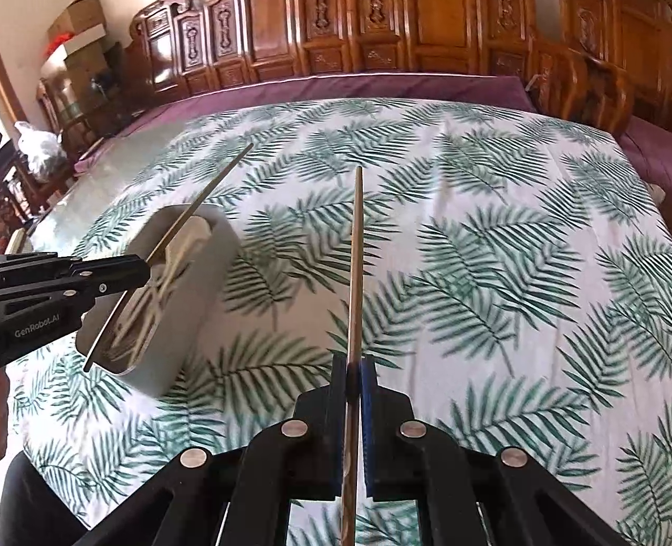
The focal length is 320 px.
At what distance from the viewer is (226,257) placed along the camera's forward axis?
1.105 ft

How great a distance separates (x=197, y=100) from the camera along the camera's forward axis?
129.0 centimetres

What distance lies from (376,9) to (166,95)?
1.214m

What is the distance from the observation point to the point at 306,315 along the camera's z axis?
29.1 cm

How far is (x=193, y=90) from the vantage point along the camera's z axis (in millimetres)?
1372

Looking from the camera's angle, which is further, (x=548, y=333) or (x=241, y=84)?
(x=241, y=84)

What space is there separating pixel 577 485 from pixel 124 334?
1.485ft

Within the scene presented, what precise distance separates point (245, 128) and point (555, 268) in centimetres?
59.9

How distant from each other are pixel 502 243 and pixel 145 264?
1.047 feet

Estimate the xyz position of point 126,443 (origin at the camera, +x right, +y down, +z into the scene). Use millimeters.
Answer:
(-205, 159, 230)

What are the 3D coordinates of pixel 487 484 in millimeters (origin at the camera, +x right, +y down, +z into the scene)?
(37, 53, 61)

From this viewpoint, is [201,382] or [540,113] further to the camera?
[540,113]

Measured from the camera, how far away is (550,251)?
0.286 m

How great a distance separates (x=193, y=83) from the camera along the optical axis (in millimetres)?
1347

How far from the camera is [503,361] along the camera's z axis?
0.749ft

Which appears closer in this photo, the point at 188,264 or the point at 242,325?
the point at 242,325

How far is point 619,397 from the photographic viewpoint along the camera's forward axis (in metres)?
0.179
